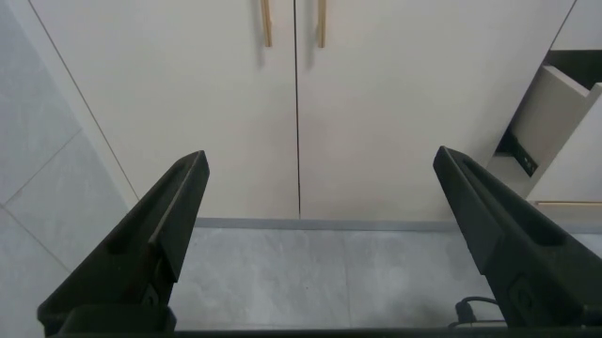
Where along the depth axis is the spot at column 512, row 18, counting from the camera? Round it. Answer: About 42 cm
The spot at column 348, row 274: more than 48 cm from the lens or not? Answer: Yes
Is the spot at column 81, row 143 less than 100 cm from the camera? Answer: Yes
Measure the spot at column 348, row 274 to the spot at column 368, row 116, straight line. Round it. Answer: About 39 cm
